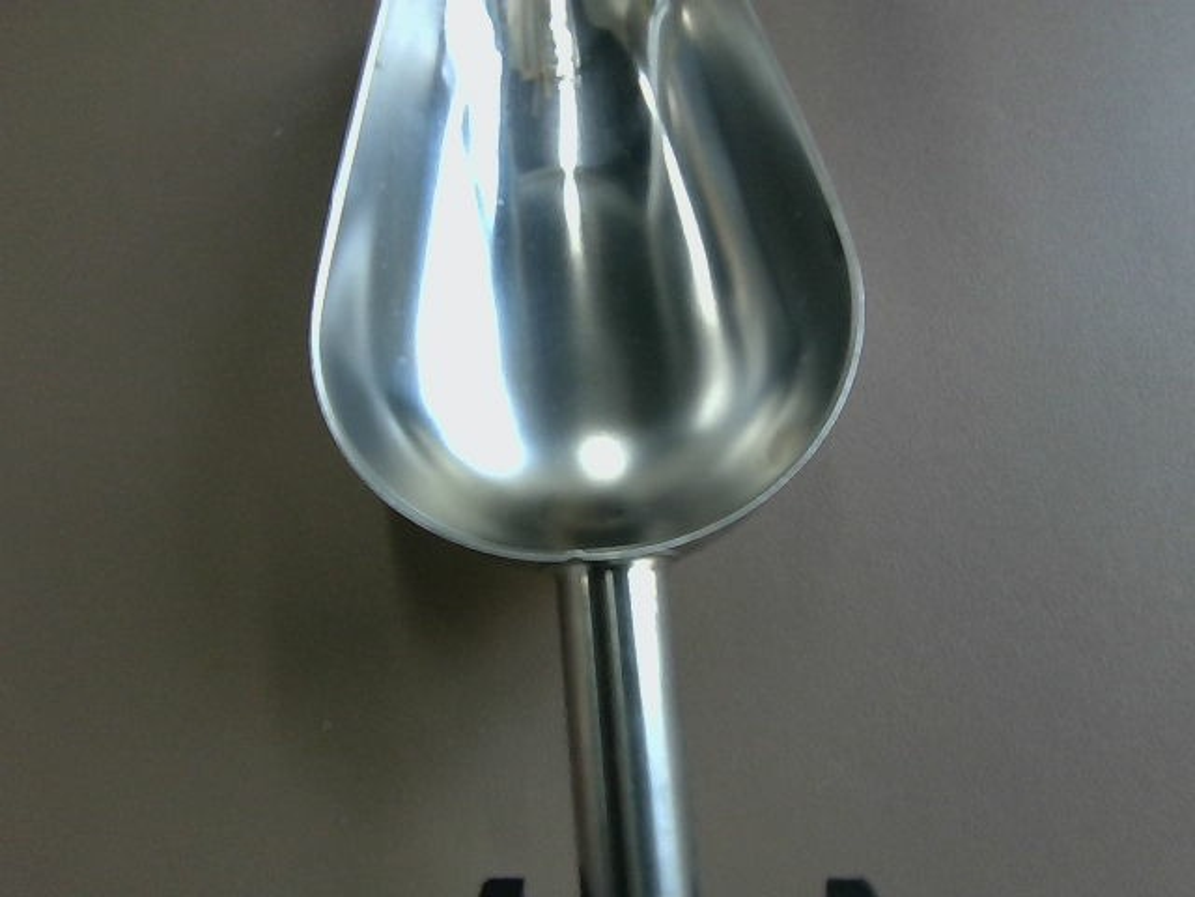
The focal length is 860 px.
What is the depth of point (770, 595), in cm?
18.3
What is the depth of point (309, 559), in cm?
18.9
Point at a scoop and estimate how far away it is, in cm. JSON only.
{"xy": [587, 322], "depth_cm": 17.7}
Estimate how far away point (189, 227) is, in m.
0.202
